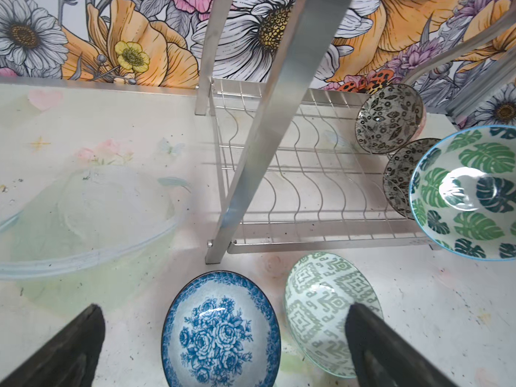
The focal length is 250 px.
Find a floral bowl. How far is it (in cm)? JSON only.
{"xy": [219, 332], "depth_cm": 28.7}
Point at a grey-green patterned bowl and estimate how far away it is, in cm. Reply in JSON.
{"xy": [485, 208], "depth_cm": 27.3}
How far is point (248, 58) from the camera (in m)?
0.505
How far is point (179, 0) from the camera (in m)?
0.406
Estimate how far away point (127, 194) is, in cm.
36.5
